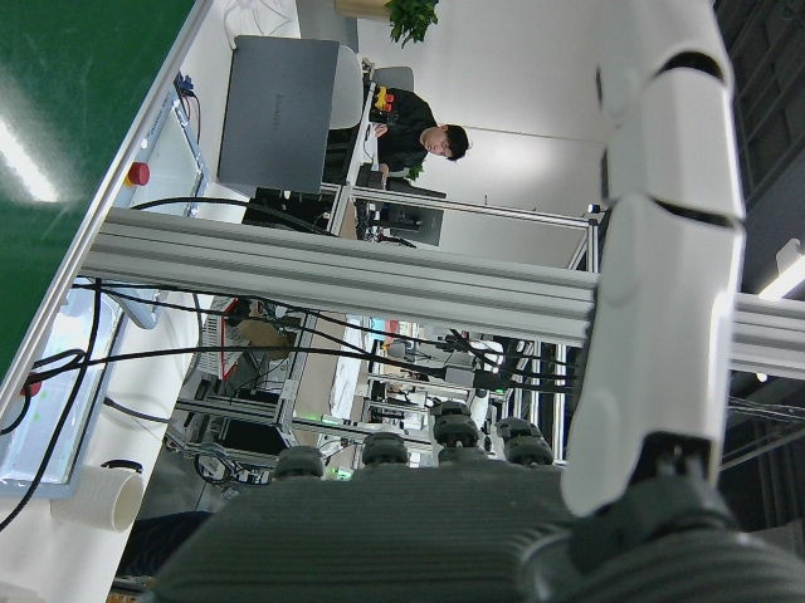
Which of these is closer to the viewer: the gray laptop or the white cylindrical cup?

the white cylindrical cup

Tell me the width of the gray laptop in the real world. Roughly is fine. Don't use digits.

twenty-two centimetres

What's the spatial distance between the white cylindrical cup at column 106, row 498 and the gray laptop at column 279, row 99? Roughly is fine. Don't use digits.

eighty-one centimetres

